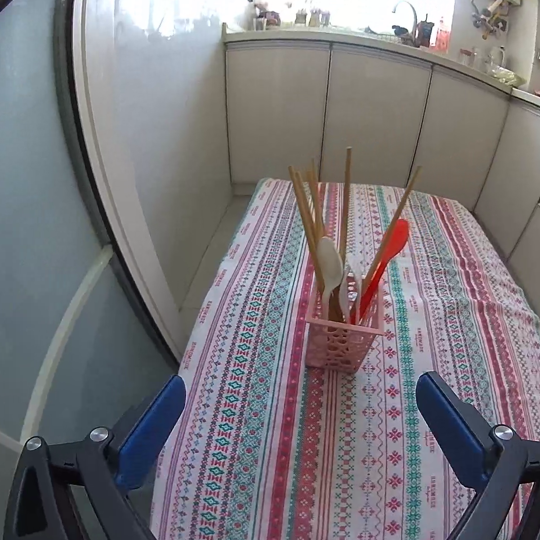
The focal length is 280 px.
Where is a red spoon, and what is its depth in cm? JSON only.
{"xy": [396, 241], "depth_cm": 28.7}
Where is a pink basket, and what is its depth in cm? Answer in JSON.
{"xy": [336, 345], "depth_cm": 29.7}
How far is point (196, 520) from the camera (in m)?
0.199
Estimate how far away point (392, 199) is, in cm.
66.1
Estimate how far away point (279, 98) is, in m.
0.885
